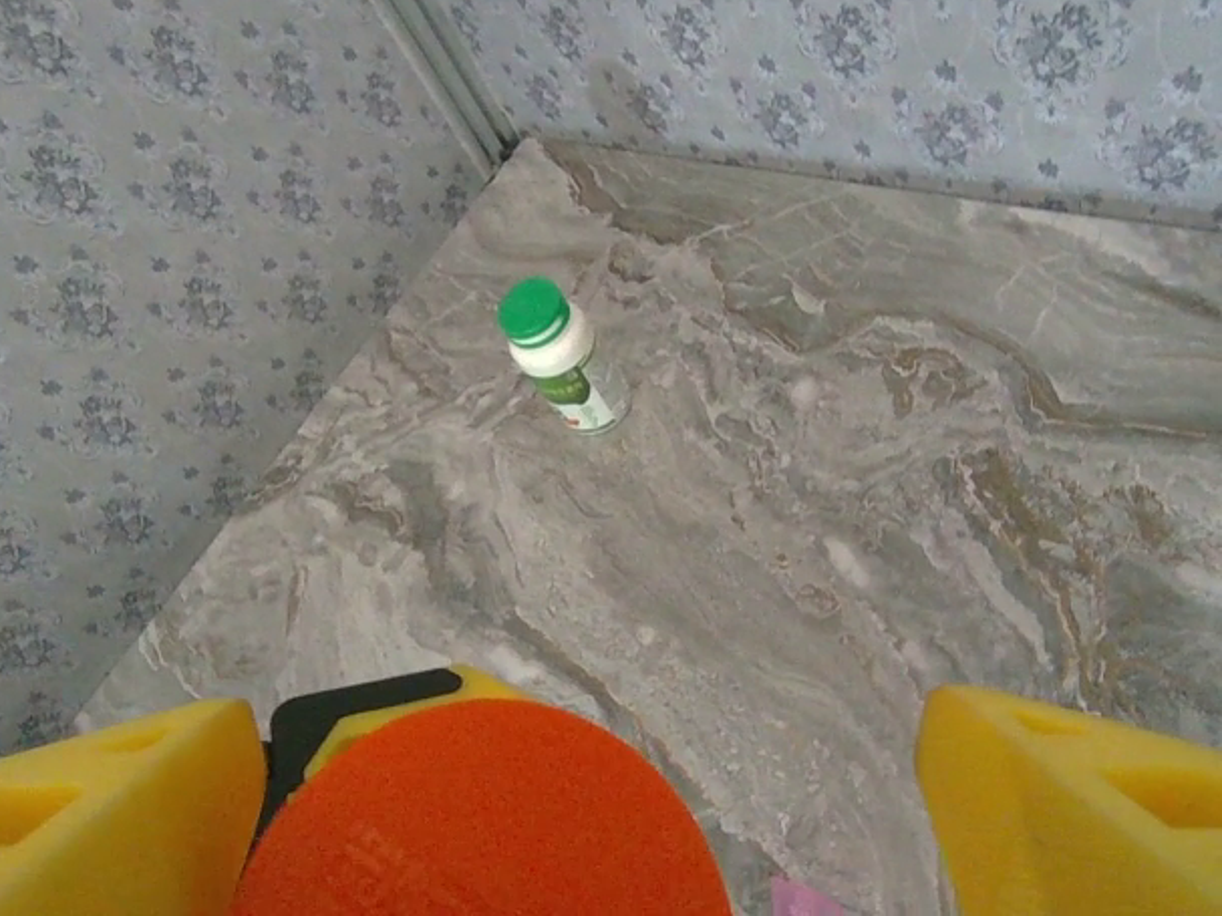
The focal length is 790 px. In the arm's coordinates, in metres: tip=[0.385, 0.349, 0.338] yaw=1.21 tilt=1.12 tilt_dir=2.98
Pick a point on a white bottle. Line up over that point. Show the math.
White bottle: at (548, 331)
Where the gripper would land: (589, 731)
Offset right in the image ≈ -0.104 m
Offset up in the image ≈ 0.284 m
Image right, in the arm's axes = (cos(yaw), sin(yaw)) = (cos(1.21), sin(1.21)) = (0.353, 0.936)
Image up, in the arm's axes = (-sin(yaw), cos(yaw)) = (-0.936, 0.353)
Move = offset right × image right + offset up × image up = -0.104 × (0.353, 0.936) + 0.284 × (-0.936, 0.353) = (-0.303, 0.003) m
New position = tip + move = (0.385, 0.349) + (-0.303, 0.003) = (0.082, 0.352) m
Length of the move = √((-0.303)² + 0.003²) = 0.303 m
Lined up before moving (within 0.02 m)? 0.303 ≥ 0.02, so no
